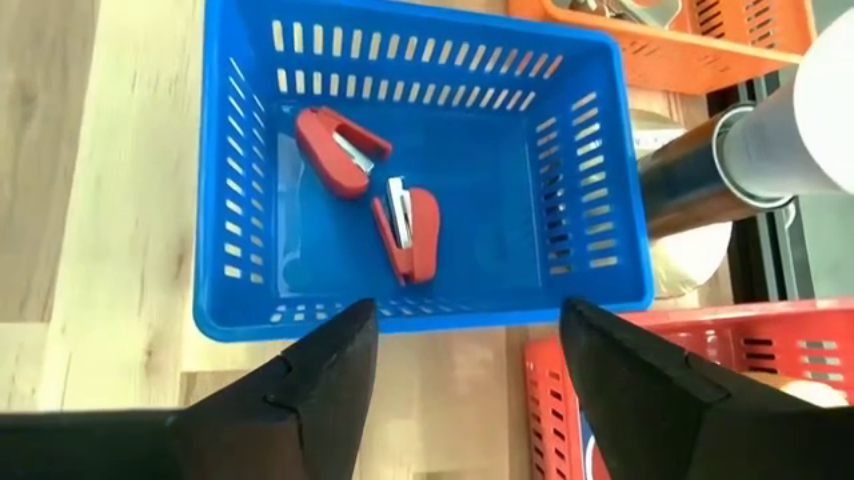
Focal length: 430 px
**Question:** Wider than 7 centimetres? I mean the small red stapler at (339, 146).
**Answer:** no

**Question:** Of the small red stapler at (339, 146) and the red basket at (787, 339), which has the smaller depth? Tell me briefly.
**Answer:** It looks like the small red stapler is nearer.

